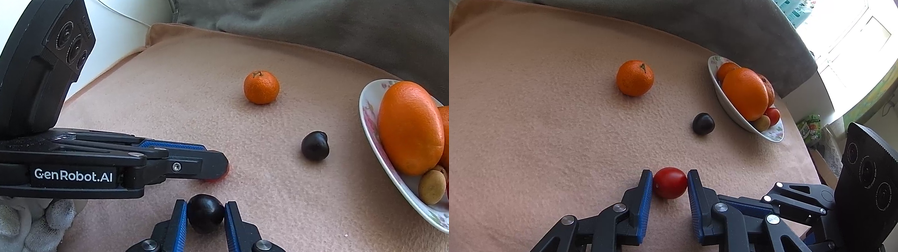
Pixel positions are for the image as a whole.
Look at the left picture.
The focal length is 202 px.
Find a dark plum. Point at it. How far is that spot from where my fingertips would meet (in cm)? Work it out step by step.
Where the fingertips would meet: pixel (204, 210), depth ≈ 12.9 cm
Dark plum: pixel (205, 218), depth ≈ 11.4 cm
Ahead = object depth - fingertip depth = 11.4 - 12.9 = -1.5 cm
Right of the fingertips ≈ 0.0 cm
Down from the fingertips ≈ 0.0 cm
Straight-line distance = √(ahead² + right² + down²) = √((-1.5)² + 0.0² + 0.0²) = 1.5 cm
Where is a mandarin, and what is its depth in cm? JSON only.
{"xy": [261, 86], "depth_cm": 18.1}
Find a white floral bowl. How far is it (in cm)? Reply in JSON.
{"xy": [366, 112], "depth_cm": 12.6}
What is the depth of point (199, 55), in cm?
30.6
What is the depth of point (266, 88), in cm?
18.1
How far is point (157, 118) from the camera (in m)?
0.22
